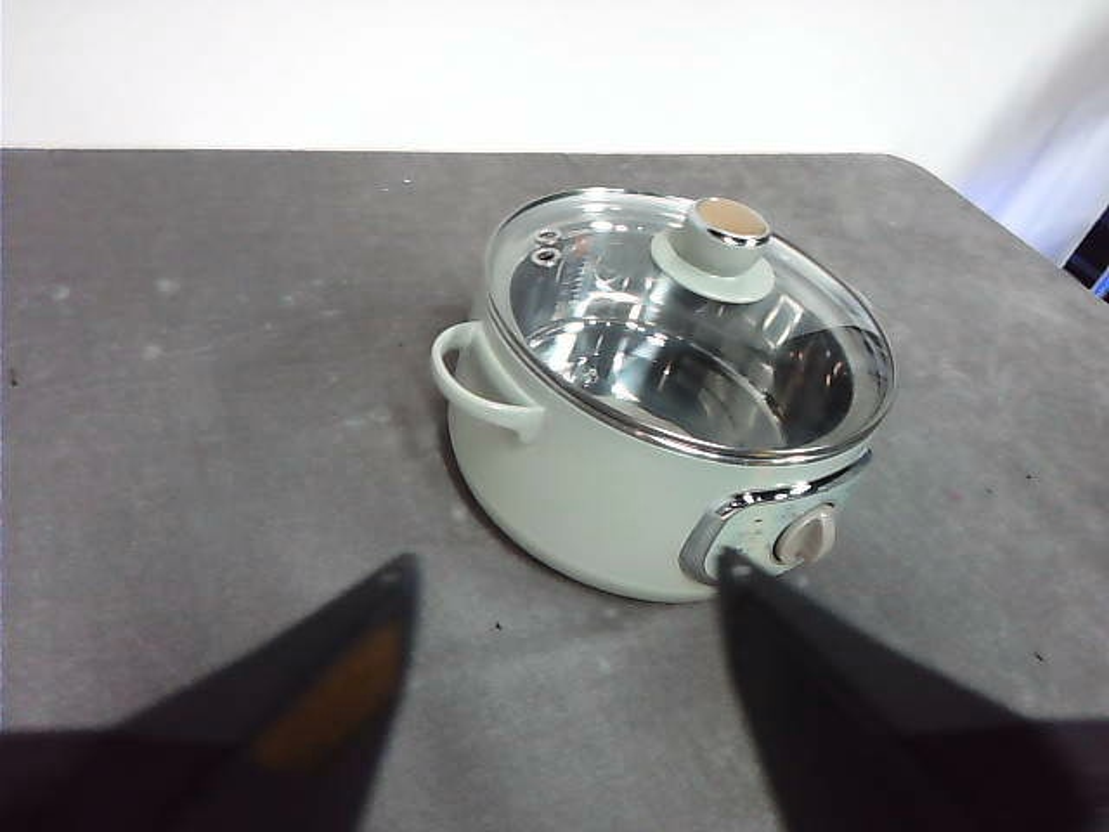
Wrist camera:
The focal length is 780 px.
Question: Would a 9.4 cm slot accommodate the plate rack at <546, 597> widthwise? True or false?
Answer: No plate rack in this image

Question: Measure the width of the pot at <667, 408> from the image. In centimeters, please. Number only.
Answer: 21.1

